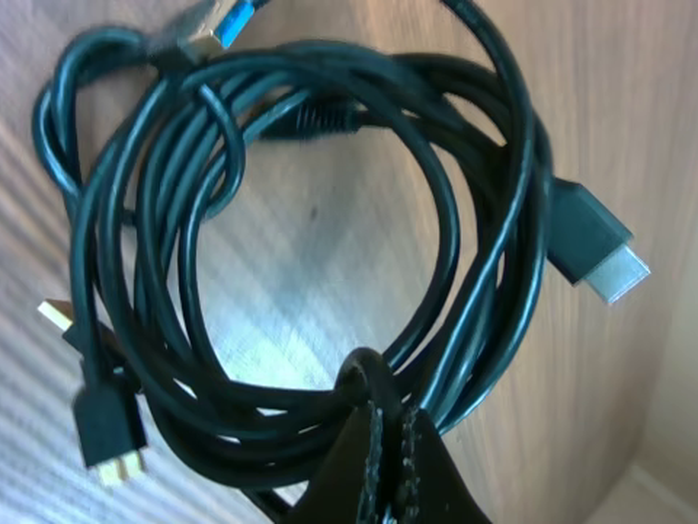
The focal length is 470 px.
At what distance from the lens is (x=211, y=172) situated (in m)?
0.154

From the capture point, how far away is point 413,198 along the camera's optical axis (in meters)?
0.244

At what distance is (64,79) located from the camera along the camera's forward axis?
13.8cm

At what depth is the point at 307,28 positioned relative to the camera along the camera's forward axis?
175 mm

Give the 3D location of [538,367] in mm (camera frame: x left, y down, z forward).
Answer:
(-182, 101, 435)

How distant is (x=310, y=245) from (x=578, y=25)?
202 mm

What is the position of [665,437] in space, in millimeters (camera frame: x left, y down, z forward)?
(-605, 336, 840)

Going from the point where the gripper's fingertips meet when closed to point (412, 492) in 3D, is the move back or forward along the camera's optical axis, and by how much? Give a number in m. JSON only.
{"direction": "back", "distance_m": 0.034}

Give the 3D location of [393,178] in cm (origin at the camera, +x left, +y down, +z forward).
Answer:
(-2.2, -4.1, 23.0)

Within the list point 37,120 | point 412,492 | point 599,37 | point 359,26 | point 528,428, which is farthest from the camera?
point 528,428

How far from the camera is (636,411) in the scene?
0.769 meters

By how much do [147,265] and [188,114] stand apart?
4.6 cm

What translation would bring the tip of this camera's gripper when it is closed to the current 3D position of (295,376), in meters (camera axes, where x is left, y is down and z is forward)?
(0.035, 0.026, 0.155)

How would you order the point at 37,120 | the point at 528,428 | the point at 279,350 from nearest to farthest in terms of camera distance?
the point at 37,120 → the point at 279,350 → the point at 528,428

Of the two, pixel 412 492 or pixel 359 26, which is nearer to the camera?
pixel 412 492

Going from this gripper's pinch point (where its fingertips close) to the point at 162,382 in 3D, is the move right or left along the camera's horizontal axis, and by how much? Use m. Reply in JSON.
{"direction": "left", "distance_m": 0.060}

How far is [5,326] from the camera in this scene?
163 mm

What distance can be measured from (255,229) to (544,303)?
0.279 meters

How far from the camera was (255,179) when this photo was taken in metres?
0.190

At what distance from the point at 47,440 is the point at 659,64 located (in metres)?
0.432

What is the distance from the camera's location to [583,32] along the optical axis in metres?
0.265

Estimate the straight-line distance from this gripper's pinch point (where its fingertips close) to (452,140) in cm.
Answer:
8.1

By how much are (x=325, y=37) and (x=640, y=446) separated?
107.2cm

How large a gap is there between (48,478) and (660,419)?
0.954 m

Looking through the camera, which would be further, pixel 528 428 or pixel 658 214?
pixel 528 428

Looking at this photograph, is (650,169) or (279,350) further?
(650,169)

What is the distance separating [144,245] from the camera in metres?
0.146
